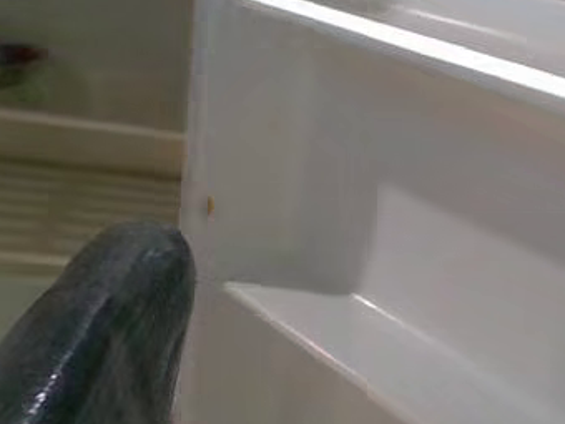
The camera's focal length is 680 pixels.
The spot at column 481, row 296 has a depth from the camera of 410 mm.
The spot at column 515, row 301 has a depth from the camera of 390 mm.
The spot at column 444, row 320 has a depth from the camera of 436 mm.
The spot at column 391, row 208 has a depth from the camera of 456 mm.
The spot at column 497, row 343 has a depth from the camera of 404 mm.
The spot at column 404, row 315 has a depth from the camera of 461 mm.
